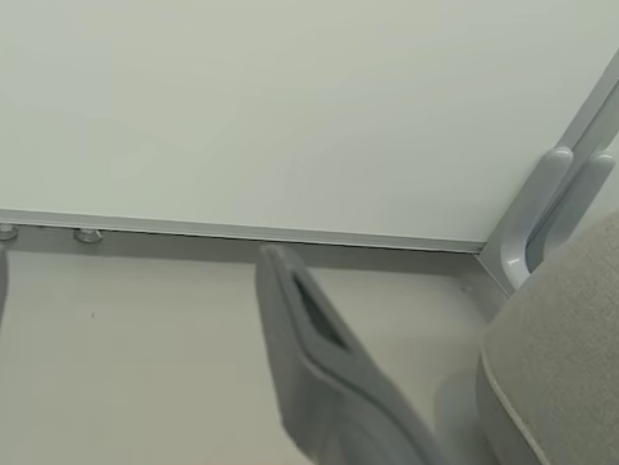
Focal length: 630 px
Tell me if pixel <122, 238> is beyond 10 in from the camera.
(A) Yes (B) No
A
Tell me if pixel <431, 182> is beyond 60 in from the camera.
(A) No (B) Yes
A
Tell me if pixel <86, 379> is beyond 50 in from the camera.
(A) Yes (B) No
B
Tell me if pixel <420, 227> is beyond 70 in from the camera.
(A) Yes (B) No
B
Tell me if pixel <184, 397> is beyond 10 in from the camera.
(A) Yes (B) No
A
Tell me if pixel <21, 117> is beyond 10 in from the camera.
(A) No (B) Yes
B
